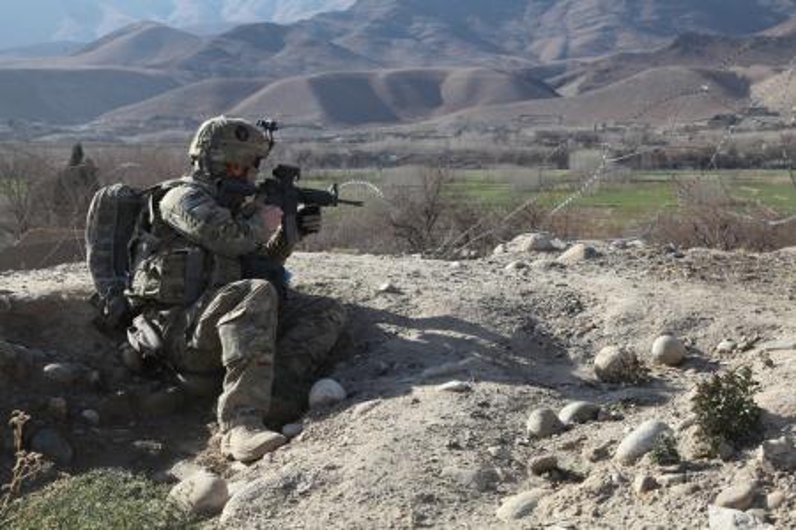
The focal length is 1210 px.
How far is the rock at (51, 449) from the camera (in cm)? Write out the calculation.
Endpoints: (34, 434), (72, 457)
Physical span ≈ 21.5 cm
Span in the image = √((72 - 34)² + (457 - 434)²) = 44 px
Depth = focal length × physical span / span in the image = 1210 × 21.5 / 44 = 591.2 cm
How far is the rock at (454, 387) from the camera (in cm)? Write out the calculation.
Endpoints: (437, 386), (471, 387)
Physical span ≈ 15.4 cm
Span in the image = √((471 - 437)² + (387 - 386)²) = 34 px
Depth = focal length × physical span / span in the image = 1210 × 15.4 / 34 = 548.1 cm
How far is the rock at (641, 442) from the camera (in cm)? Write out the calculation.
Endpoints: (617, 461), (662, 421)
Physical span ≈ 22.5 cm
Span in the image = √((662 - 617)² + (461 - 421)²) = 60 px
Depth = focal length × physical span / span in the image = 1210 × 22.5 / 60 = 453.8 cm
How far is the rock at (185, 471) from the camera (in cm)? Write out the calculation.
Endpoints: (165, 473), (205, 468)
Physical span ≈ 18.0 cm
Span in the image = √((205 - 165)² + (473 - 468)²) = 40 px
Depth = focal length × physical span / span in the image = 1210 × 18.0 / 40 = 544.5 cm
